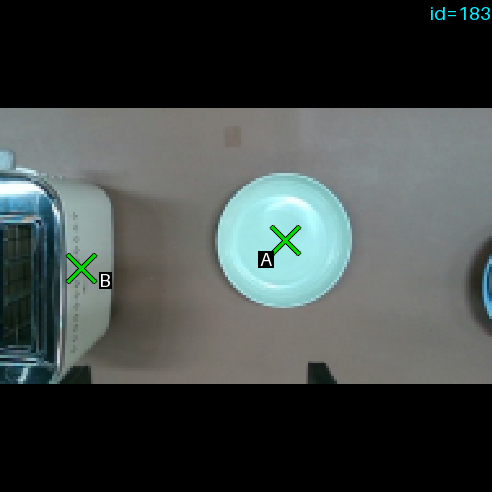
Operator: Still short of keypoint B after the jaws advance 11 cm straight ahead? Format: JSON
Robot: {"estimate": true}
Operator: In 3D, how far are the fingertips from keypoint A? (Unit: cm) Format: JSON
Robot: {"estimate_cm": 40.7}
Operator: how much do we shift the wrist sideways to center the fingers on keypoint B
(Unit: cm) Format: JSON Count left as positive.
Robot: {"left_cm": 16.1}
